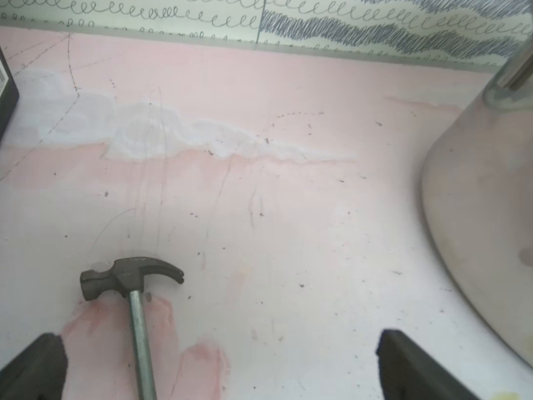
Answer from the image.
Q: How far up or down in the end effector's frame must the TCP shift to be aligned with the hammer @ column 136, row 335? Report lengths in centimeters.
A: 8.6 cm down.
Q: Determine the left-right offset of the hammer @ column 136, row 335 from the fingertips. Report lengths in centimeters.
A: 5.1 cm left.
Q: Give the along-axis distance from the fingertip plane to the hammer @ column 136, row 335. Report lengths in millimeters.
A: 70 mm.
